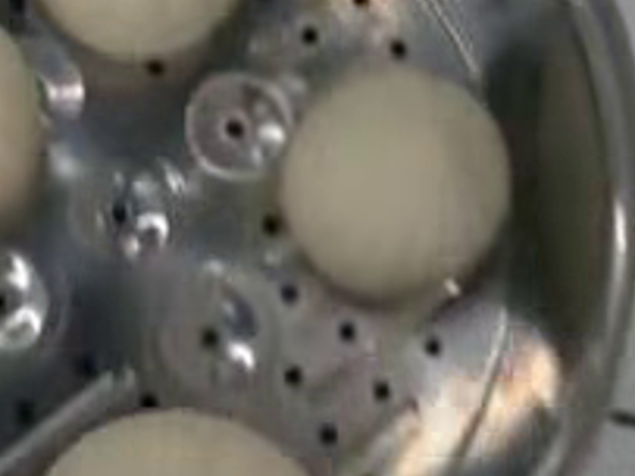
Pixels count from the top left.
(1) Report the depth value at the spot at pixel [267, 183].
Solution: Roughly 35.7 centimetres
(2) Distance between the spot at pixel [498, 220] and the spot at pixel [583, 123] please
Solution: Roughly 3.7 centimetres
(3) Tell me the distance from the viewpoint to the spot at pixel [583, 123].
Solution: Roughly 33.1 centimetres
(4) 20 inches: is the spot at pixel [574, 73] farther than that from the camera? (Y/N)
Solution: N
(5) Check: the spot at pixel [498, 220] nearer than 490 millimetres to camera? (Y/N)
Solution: Y
